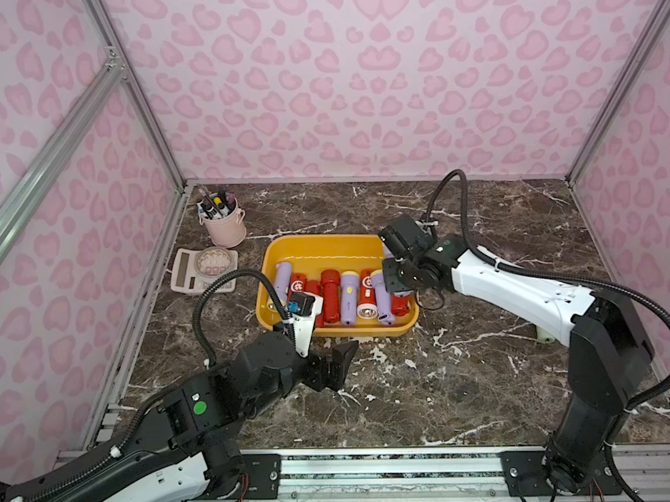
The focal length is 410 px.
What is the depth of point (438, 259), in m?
0.612
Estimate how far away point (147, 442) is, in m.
0.485
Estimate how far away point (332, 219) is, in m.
1.143
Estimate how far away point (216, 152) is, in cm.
119.2
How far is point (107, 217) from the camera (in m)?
0.946
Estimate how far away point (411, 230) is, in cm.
68.5
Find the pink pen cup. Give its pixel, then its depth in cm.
(227, 231), 105.5 cm
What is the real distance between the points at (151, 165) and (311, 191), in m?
0.444
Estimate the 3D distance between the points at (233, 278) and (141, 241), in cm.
70.3
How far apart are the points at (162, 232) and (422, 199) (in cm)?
74.9
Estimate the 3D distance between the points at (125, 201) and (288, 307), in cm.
64.9
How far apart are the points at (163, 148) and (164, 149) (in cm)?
0.5
